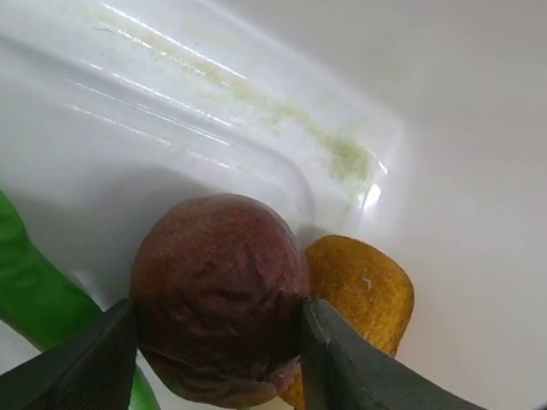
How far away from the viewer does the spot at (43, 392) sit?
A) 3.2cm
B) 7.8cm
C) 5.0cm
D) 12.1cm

B

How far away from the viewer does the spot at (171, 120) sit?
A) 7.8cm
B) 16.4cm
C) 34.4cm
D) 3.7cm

B

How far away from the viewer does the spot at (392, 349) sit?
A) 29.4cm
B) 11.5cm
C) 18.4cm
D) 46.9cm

C

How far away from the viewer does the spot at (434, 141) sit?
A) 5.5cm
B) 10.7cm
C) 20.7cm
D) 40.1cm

C

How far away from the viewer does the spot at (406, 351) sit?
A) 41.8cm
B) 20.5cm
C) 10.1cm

B

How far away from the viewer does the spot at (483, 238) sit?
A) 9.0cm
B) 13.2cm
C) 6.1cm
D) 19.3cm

D

